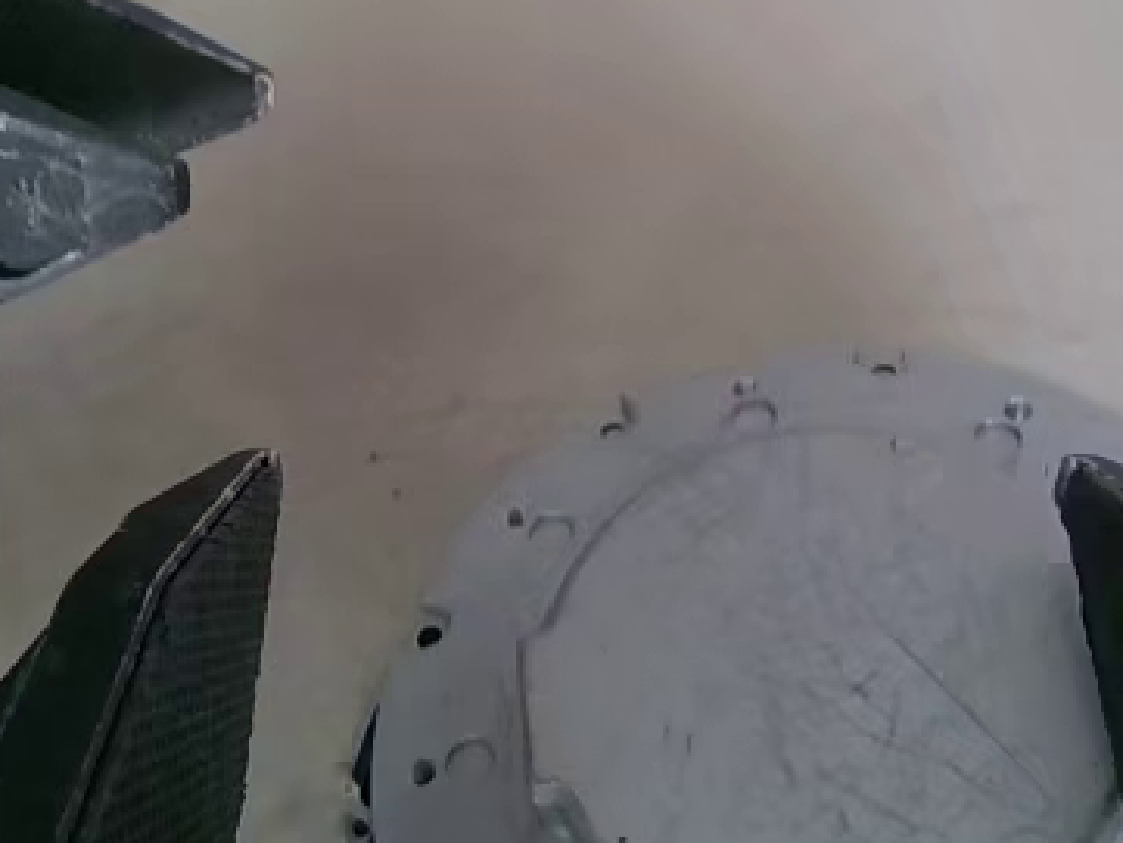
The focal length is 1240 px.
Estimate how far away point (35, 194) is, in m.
0.098
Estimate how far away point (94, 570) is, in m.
0.080
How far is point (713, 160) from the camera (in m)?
0.196
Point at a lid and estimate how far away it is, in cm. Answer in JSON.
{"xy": [801, 720], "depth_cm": 9.1}
